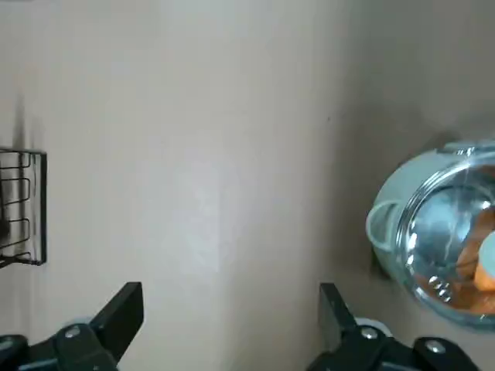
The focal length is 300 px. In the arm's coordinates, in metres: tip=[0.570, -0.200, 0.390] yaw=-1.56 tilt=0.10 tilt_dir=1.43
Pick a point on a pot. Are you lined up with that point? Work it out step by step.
Pot: pixel (437, 240)
Spot straight below the gripper: (269, 194)
Gap right in the picture ≈ 0.272 m
Gap up in the picture ≈ -0.069 m
Picture right, in the arm's axes = (cos(yaw), sin(yaw)) = (cos(-1.56), sin(-1.56)) = (0.011, -1.000)
Picture up, in the arm's axes = (-sin(yaw), cos(yaw)) = (1.000, 0.011)
Move = gap right × picture right + gap up × picture up = 0.272 × (0.011, -1.000) + (-0.069) × (1.000, 0.011) = (-0.066, -0.273) m
Goal = tip + move = (0.570, -0.200) + (-0.066, -0.273) = (0.504, -0.473) m
Distance to move = √((-0.066)² + (-0.273)²) = 0.281 m
Lined up (within 0.02 m)? 0.281 ≥ 0.02, so no
